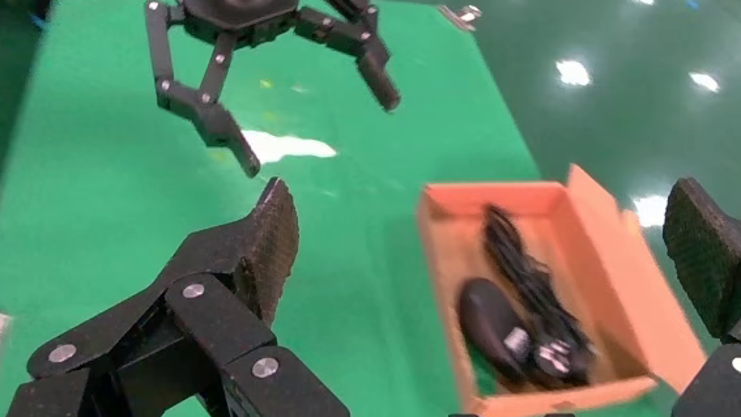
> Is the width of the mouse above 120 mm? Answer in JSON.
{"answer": false}
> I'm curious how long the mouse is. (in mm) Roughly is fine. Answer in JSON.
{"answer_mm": 103}
